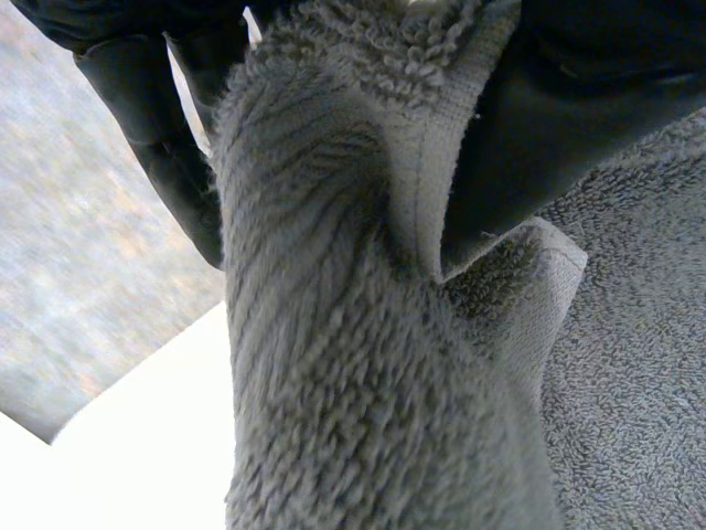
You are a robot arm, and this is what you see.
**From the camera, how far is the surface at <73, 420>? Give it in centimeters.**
About 60.0 centimeters.

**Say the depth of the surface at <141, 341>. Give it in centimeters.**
About 61.9 centimeters.

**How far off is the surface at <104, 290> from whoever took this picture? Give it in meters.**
About 0.580 meters.

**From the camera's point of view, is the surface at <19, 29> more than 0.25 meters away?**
Yes.

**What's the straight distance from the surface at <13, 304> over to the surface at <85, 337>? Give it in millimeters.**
About 92 millimeters.

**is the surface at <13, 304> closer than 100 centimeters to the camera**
Yes.

